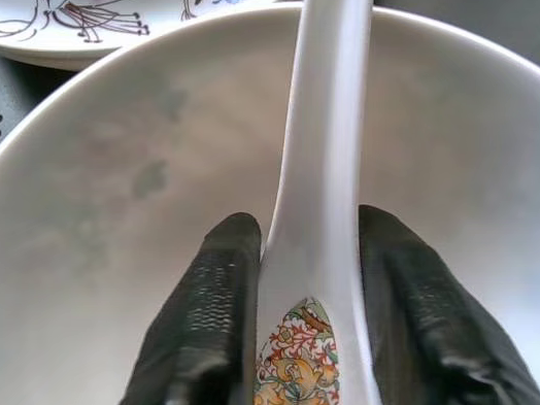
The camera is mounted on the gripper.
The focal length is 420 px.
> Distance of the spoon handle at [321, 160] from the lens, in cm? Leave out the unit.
9.4
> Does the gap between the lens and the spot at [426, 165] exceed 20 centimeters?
No.
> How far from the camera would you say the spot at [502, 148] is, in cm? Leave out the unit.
10.2
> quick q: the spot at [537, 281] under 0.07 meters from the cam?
No.
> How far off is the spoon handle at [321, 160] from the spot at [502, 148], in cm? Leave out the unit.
4.6
